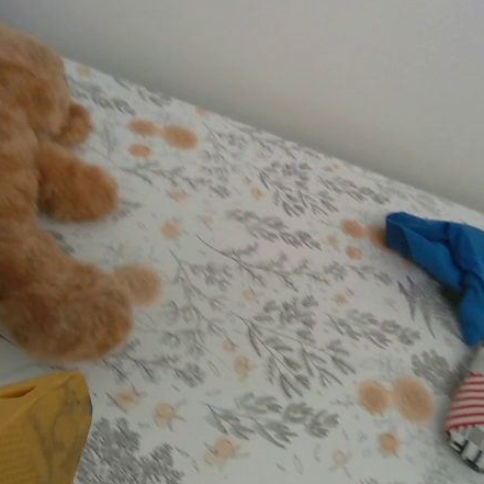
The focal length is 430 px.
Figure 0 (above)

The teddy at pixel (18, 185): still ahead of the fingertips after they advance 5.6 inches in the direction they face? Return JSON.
{"result": true}

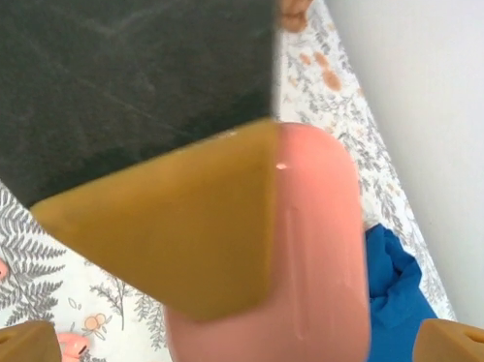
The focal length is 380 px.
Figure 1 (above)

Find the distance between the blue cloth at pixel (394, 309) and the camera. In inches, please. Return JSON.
{"result_in": 16.1}

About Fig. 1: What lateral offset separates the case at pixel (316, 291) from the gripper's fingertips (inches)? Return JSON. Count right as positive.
{"right_in": 0.6}

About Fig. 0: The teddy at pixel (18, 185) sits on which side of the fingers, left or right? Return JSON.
{"result": "left"}

